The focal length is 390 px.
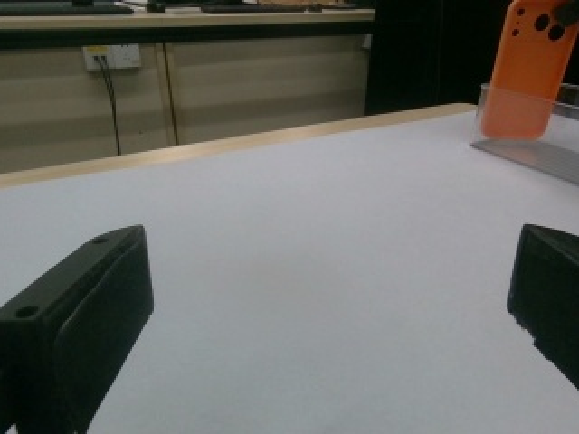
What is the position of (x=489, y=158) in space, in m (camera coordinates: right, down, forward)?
(0.232, -0.068, 0.453)

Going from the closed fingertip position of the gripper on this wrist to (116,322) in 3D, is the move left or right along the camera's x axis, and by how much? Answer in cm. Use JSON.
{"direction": "left", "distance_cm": 4.4}

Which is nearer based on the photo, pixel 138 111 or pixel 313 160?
pixel 313 160

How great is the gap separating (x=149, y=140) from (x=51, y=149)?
0.326m

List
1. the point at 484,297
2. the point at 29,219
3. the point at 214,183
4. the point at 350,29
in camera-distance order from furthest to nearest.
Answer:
the point at 350,29 > the point at 214,183 > the point at 29,219 > the point at 484,297

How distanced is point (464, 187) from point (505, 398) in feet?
0.785

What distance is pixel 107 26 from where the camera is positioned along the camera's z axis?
37.91 inches

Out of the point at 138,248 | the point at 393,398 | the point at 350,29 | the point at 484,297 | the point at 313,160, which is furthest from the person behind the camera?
the point at 350,29

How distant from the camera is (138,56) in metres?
1.323

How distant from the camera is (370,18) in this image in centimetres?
135.5

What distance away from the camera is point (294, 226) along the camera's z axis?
0.316m

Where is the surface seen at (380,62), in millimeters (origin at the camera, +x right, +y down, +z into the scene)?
(338, -573, 1450)

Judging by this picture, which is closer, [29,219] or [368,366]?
[368,366]

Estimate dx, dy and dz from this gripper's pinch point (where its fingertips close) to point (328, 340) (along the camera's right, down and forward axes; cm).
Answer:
(1.1, 6.0, 10.1)

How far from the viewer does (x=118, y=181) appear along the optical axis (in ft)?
1.248

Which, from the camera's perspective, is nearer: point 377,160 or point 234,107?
point 377,160

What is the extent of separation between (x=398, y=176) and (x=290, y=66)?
1415 mm

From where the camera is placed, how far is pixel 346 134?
0.509m

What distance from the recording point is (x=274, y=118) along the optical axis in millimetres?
1749

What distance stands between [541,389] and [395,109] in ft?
4.893

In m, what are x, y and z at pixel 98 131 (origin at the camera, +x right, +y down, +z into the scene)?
(-0.671, -0.302, 1.376)

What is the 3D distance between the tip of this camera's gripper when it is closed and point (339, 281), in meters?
0.151

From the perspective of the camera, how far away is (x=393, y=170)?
41.5 centimetres

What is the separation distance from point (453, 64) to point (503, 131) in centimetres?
110.6

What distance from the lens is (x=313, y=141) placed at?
48.5cm

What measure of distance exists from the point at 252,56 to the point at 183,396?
1573 millimetres

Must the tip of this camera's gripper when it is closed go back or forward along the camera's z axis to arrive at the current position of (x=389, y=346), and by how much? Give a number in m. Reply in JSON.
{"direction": "forward", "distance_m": 0.098}
